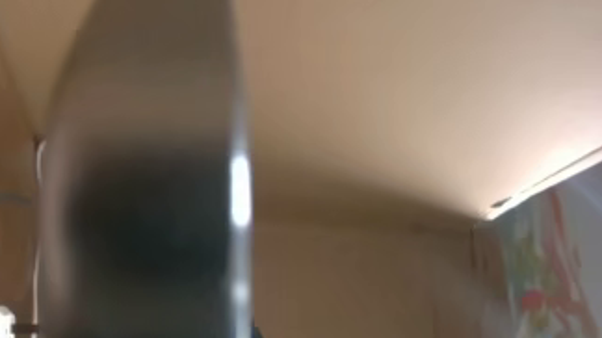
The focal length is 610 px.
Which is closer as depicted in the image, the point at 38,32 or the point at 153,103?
the point at 153,103

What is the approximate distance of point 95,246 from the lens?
0.05m

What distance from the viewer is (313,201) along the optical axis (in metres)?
0.98

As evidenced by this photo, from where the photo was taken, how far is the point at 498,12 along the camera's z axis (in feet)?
1.75

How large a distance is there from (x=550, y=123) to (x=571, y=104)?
42 millimetres

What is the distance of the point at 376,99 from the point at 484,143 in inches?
7.26

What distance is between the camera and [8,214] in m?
0.66

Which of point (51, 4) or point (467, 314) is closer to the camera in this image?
point (51, 4)

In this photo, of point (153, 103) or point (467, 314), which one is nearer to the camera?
point (153, 103)

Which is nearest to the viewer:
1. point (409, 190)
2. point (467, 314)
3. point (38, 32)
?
point (38, 32)

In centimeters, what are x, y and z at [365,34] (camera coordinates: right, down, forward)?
(5.6, -12.3, 55.8)

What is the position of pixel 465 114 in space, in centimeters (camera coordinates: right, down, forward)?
(17.8, -6.2, 70.6)

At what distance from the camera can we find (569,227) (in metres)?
2.92

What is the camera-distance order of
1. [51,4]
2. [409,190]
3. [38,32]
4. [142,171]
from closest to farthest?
[142,171] → [51,4] → [38,32] → [409,190]

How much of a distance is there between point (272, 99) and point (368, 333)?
19.00 inches

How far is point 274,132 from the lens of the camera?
746 millimetres

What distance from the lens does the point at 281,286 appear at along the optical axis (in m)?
0.98

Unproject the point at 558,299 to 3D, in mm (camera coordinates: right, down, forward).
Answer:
(1057, 542, 2778)

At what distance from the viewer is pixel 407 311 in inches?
40.04

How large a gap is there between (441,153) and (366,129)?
12.2cm

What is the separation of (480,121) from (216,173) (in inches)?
27.77

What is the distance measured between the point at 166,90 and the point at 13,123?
0.67m

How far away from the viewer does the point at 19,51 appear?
56.9 cm
